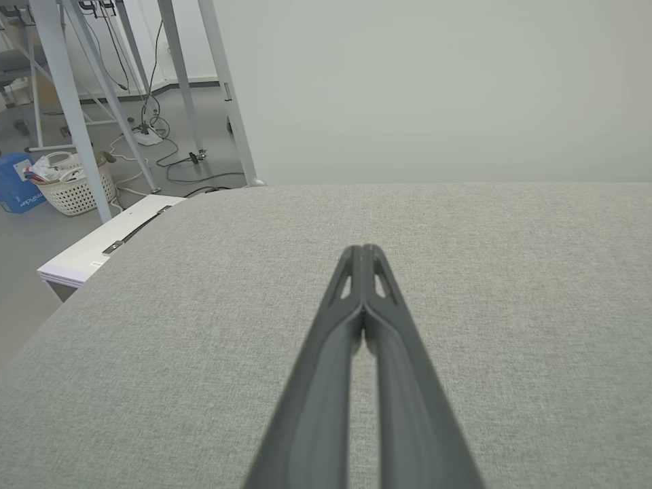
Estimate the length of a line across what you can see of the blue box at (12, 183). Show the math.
Real size ~ 22.9 cm
Endpoints: (0, 156), (24, 211)
Size in pixels = sqrt((24 - 0)**2 + (211 - 156)**2) = 60 px
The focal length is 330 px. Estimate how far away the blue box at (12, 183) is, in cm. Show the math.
Distance = focal length * real size / size in pixels = 330 * 22.9 / 60 = 125.9 cm
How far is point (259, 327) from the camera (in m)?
0.273
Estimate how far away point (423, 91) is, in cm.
60.1
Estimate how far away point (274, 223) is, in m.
0.398
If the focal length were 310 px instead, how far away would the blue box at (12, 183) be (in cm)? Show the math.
Distance = focal length * real size / size in pixels = 310 * 22.9 / 60 = 118.3 cm
